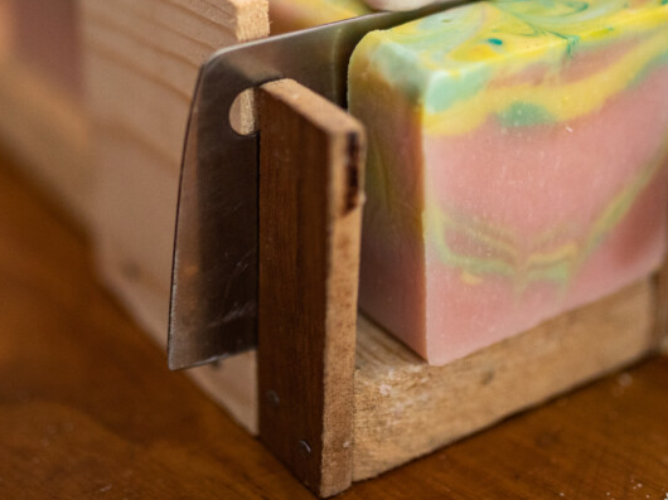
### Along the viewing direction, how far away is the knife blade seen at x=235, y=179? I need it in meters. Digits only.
0.374

